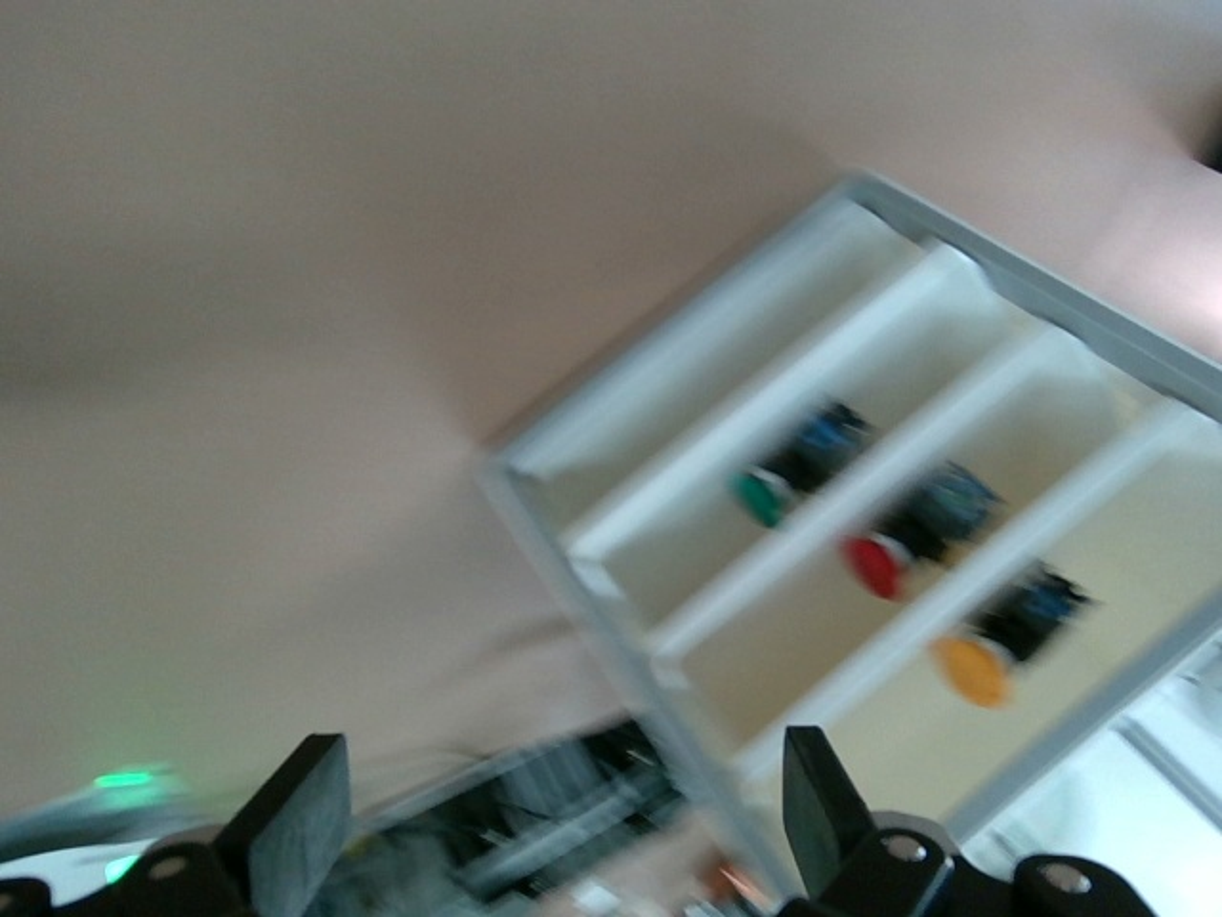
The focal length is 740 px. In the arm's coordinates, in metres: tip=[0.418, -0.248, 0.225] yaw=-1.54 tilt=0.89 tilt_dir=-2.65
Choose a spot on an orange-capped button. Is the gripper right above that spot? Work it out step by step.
Orange-capped button: pixel (976, 661)
Spot straight below the gripper: (308, 249)
Gap right in the image ≈ 0.211 m
Gap up in the image ≈ -0.172 m
Image right, in the arm's axes = (cos(yaw), sin(yaw)) = (cos(-1.54), sin(-1.54)) = (0.031, -1.000)
Image up, in the arm's axes = (-sin(yaw), cos(yaw)) = (1.000, 0.031)
Move = gap right × image right + gap up × image up = 0.211 × (0.031, -1.000) + (-0.172) × (1.000, 0.031) = (-0.165, -0.216) m
Goal = tip + move = (0.418, -0.248) + (-0.165, -0.216) = (0.253, -0.464) m
Distance to move = √((-0.165)² + (-0.216)²) = 0.272 m
Lined up (within 0.02 m)? 0.272 ≥ 0.02, so no
